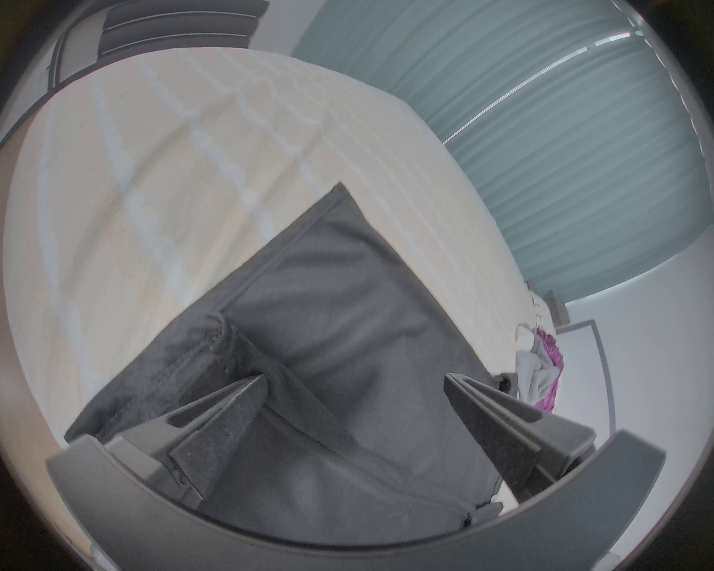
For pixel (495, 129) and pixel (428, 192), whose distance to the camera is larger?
pixel (495, 129)

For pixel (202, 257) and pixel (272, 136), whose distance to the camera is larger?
pixel (272, 136)

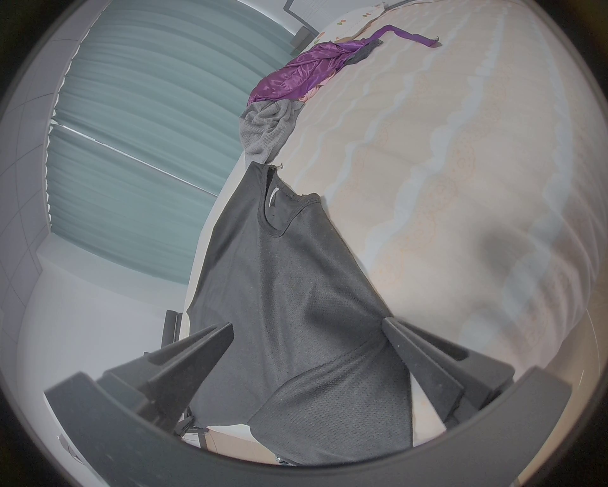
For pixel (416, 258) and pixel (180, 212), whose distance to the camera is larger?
pixel (180, 212)

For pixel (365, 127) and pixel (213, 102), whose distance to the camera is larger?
pixel (213, 102)

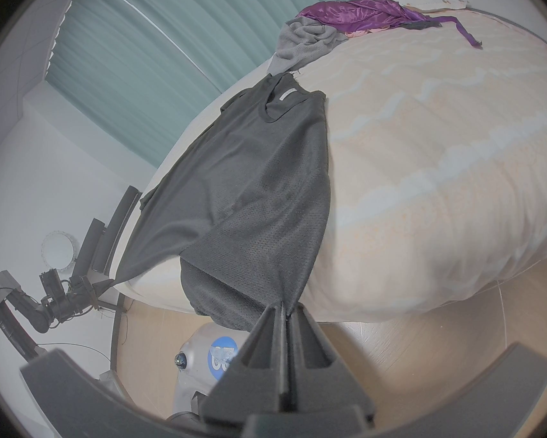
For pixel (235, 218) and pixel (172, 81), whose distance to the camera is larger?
pixel (172, 81)

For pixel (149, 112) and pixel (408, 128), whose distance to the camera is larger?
pixel (149, 112)

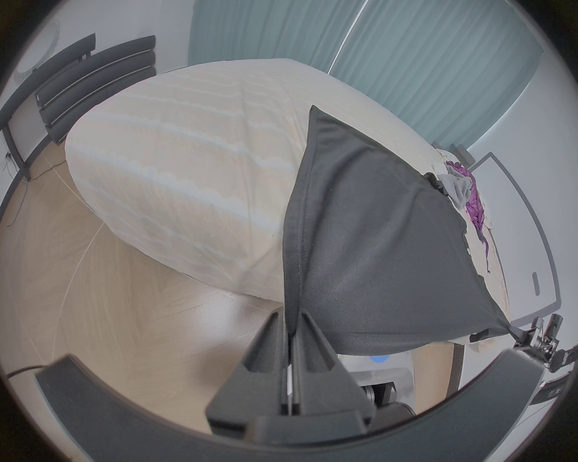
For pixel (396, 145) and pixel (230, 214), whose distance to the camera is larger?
pixel (396, 145)

